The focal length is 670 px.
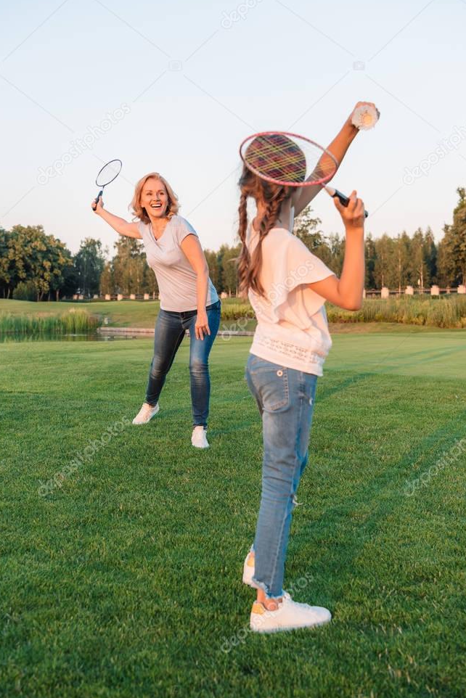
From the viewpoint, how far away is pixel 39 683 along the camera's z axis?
2.41 metres

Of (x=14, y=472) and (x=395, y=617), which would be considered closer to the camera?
(x=395, y=617)

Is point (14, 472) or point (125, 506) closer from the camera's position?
point (125, 506)

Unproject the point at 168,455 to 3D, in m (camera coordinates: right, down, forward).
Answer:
(-0.57, 0.94, 5.92)

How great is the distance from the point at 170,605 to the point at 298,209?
6.34 ft

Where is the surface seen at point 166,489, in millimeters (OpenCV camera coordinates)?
(-489, 1034, 4925)

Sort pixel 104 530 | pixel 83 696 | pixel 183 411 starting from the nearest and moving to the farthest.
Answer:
pixel 83 696, pixel 104 530, pixel 183 411

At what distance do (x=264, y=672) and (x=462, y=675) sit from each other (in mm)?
724

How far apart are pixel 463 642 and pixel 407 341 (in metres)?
15.8

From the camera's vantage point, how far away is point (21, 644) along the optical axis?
2.68 m

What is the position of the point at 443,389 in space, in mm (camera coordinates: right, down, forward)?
(2980, 579, 9460)

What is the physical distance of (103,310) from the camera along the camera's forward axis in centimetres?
5564

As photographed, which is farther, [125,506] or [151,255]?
[151,255]

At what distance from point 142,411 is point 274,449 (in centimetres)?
448

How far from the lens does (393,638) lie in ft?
9.00

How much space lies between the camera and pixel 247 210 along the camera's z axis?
2.97 m

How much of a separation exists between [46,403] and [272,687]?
21.2 ft

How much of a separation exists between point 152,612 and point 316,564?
1.00 metres

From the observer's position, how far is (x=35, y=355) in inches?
566

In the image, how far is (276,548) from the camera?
2.93 meters

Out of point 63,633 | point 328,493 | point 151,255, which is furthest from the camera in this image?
point 151,255

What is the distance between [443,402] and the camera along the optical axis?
862cm

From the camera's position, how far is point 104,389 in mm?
9660
